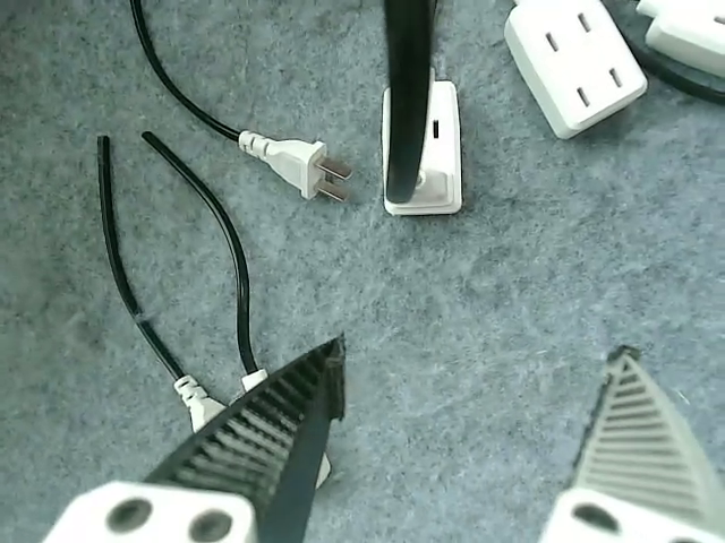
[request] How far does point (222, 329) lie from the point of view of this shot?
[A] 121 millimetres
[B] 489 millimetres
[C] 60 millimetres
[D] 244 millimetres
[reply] D
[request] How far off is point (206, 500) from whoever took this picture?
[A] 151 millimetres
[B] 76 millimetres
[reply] B
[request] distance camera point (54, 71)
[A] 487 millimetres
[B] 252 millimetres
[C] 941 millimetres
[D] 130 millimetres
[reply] B
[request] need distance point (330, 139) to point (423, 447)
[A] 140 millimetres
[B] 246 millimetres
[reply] A
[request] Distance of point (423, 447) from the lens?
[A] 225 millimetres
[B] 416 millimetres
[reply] A
